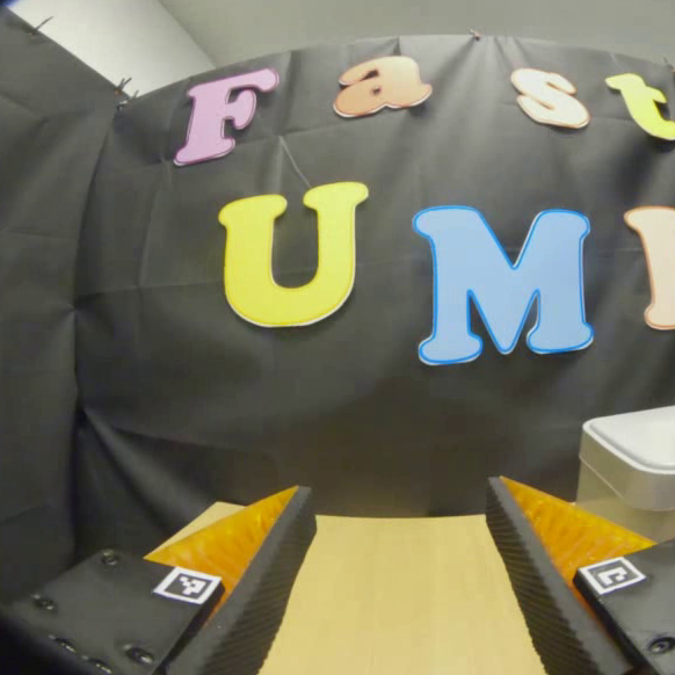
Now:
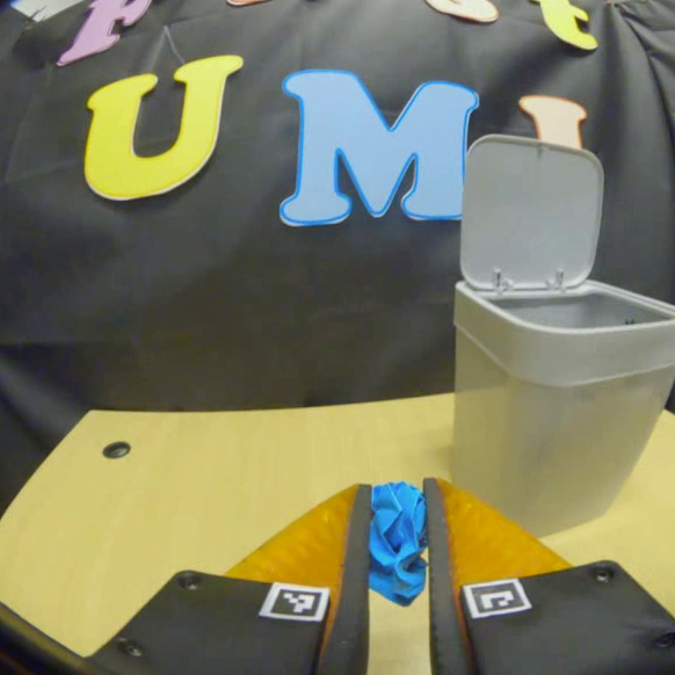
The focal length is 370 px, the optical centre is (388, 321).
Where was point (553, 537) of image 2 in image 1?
hidden
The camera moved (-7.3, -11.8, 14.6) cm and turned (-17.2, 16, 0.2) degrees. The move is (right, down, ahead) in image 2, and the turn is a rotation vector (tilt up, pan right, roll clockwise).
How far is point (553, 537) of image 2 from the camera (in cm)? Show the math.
In image 1: hidden, so can't triangulate
Depth ~ 39.3 cm
